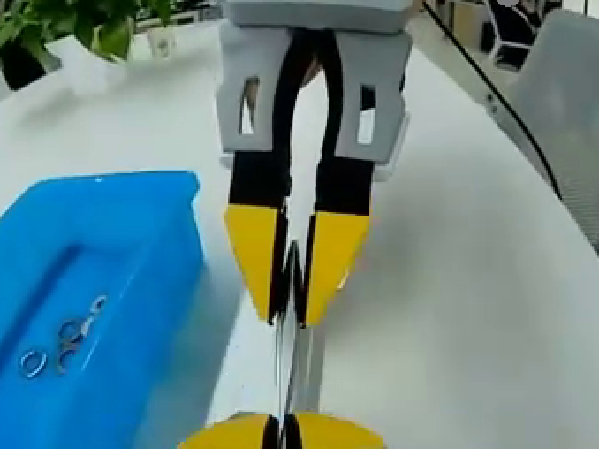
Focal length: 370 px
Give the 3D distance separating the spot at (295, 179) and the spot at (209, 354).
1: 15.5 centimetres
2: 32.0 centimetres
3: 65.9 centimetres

1

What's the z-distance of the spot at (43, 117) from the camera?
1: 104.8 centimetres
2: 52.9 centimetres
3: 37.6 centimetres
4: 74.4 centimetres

2

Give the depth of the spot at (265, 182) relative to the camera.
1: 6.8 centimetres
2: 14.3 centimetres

2

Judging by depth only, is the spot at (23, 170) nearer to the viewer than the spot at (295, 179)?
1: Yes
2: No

2

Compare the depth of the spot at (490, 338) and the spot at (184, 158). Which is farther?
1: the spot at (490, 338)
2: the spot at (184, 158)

2

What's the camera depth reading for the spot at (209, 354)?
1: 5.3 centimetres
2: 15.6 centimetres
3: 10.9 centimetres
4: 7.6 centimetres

2

